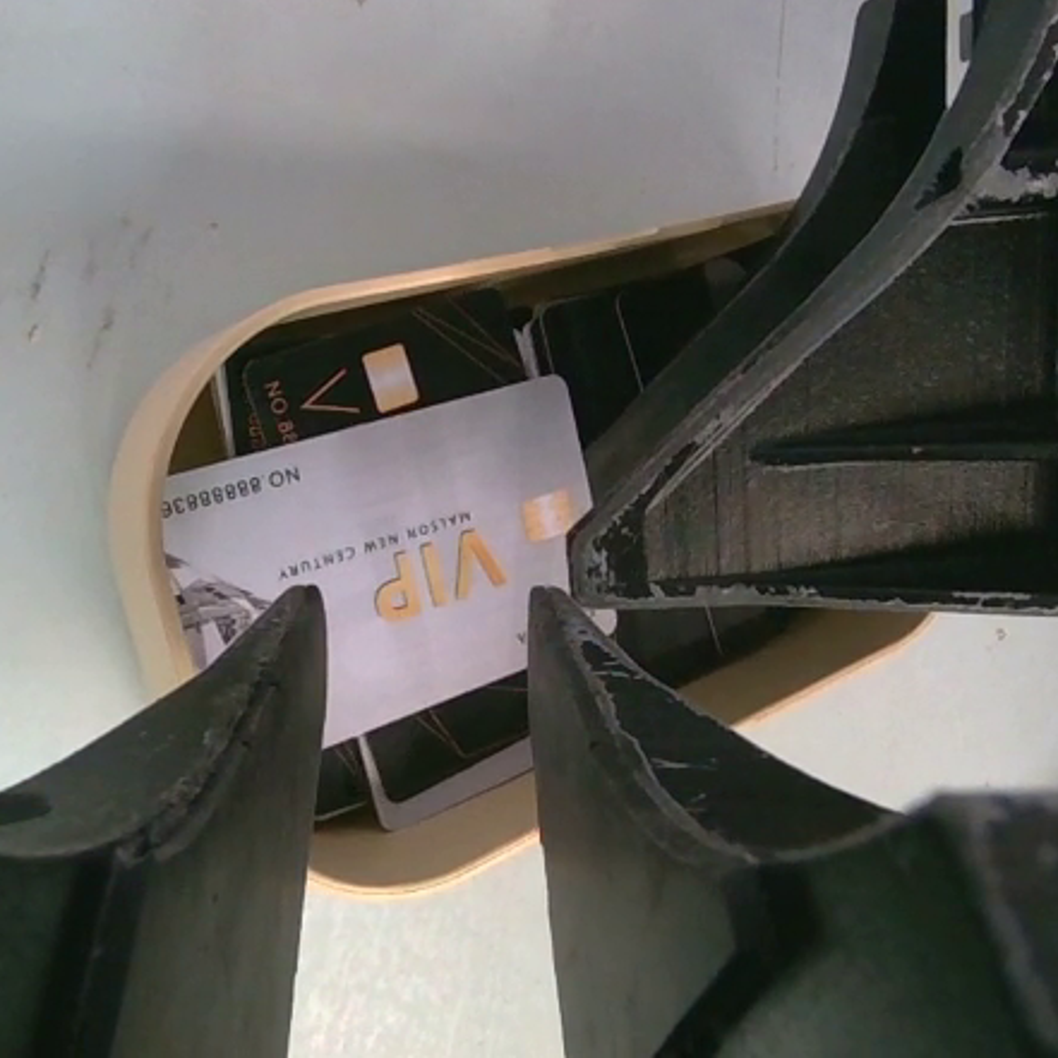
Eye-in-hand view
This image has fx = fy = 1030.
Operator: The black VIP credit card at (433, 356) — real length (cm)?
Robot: Approximately 5 cm.
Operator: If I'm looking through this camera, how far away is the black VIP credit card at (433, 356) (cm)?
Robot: Depth: 19 cm.
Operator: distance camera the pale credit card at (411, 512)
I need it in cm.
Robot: Maybe 19 cm.
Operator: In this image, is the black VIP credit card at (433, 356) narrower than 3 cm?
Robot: Yes
